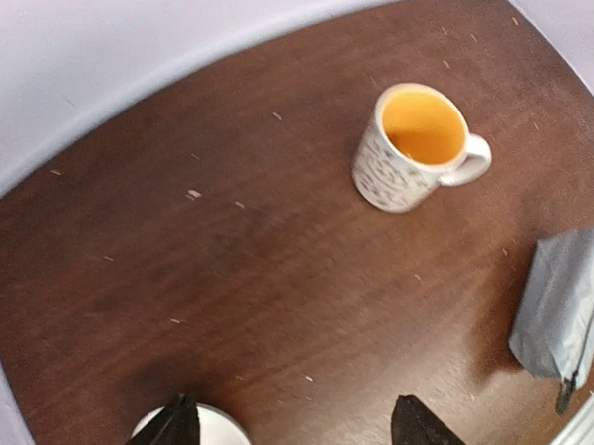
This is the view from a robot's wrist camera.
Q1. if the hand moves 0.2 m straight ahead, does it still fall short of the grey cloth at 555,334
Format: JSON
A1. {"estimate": false}

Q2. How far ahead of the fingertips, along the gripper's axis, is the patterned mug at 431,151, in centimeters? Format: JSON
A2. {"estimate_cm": 26.1}

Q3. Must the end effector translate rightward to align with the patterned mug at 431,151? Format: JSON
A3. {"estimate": true}

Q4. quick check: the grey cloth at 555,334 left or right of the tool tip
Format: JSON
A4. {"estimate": "right"}

